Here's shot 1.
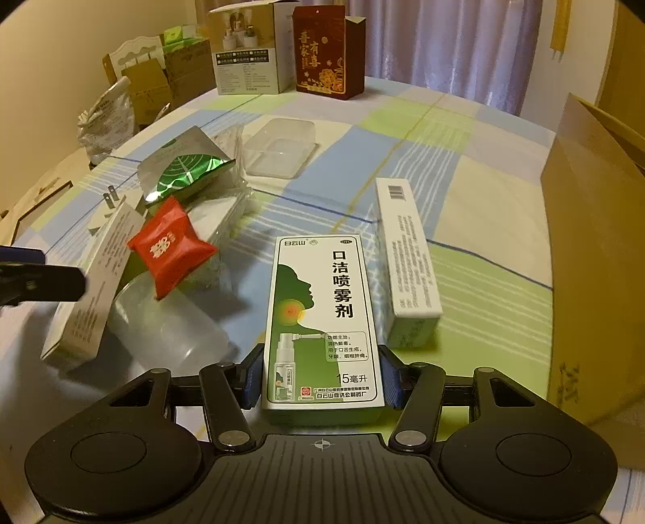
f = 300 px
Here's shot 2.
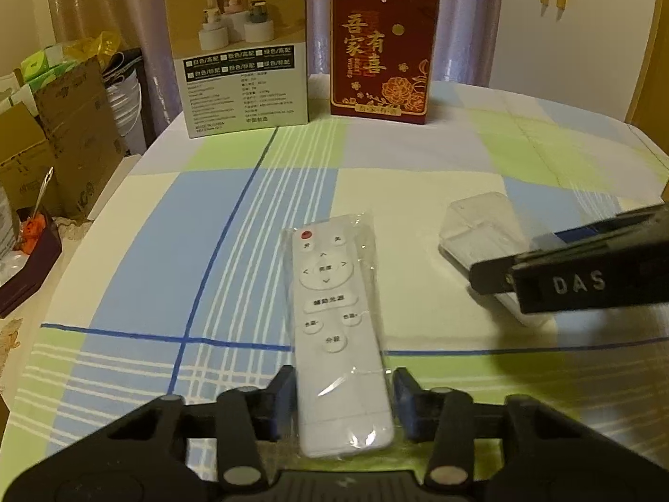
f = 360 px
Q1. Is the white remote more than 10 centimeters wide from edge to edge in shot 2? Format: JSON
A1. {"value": false}

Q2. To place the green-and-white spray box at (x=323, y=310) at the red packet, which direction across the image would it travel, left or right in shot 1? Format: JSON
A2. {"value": "left"}

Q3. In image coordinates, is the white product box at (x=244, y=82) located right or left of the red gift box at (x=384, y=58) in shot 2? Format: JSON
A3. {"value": "left"}

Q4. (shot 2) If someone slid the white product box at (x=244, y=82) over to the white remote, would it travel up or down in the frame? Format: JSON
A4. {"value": "down"}

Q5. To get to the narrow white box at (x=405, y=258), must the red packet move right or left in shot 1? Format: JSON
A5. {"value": "right"}

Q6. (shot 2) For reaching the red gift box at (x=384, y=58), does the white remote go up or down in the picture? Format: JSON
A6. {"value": "up"}

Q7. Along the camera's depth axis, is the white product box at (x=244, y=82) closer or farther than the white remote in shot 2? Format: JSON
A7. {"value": "farther"}

